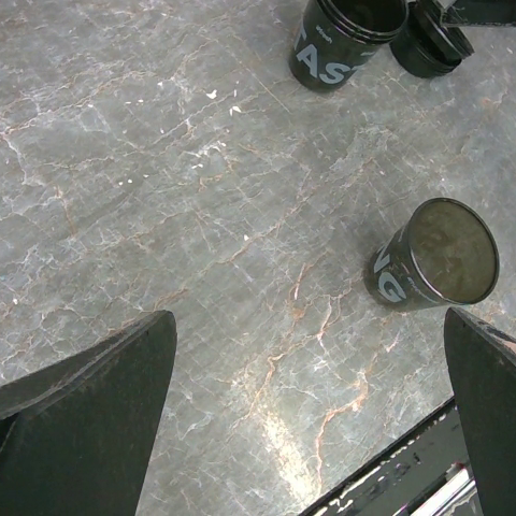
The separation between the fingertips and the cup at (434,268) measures 220 millimetres.
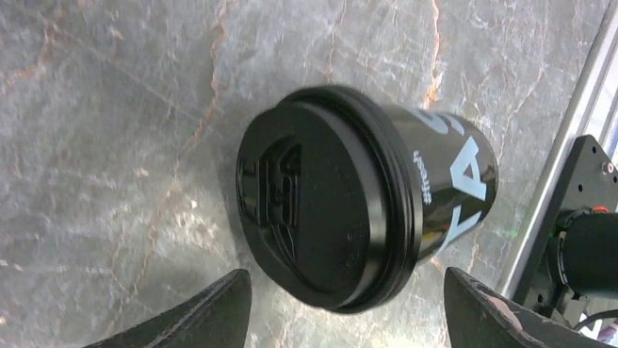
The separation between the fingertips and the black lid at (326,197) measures 32 millimetres.
